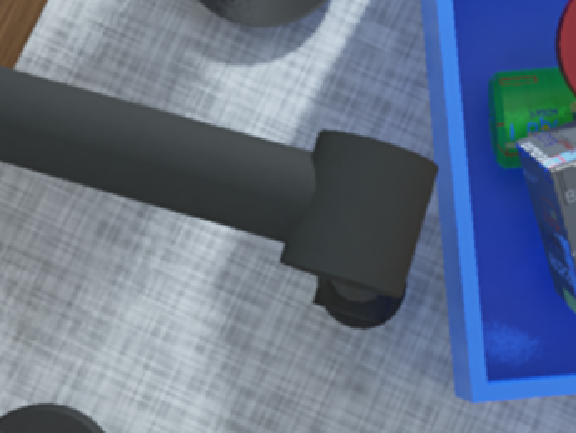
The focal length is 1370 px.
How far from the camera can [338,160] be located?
0.575m

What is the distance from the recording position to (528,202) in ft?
3.690

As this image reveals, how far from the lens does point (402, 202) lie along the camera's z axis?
573mm

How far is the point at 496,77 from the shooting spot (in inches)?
42.37

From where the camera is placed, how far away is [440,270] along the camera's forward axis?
1.126 metres

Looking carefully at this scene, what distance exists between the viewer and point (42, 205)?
1.155 metres

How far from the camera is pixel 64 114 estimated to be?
0.611m
